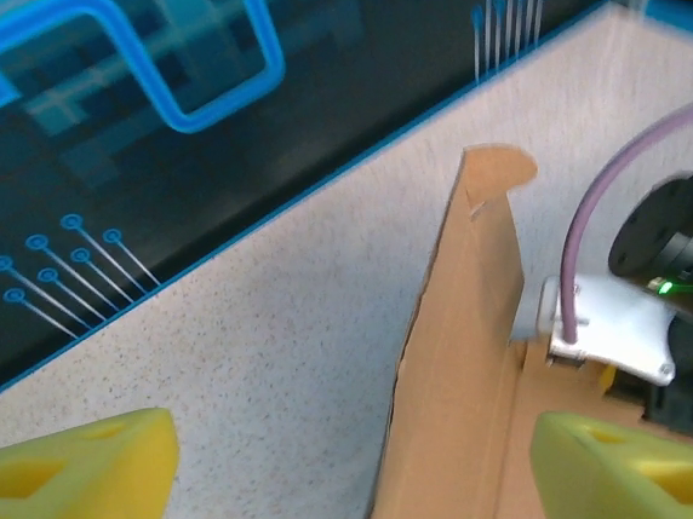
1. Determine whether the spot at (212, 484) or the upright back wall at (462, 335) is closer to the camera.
upright back wall at (462, 335)
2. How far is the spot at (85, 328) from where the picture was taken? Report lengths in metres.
0.544
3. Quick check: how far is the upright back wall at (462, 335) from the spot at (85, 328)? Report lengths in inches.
18.3
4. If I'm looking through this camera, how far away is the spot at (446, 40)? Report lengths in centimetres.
57.7
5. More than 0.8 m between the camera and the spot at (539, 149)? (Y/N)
N.
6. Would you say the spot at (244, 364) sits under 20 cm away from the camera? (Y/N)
N.
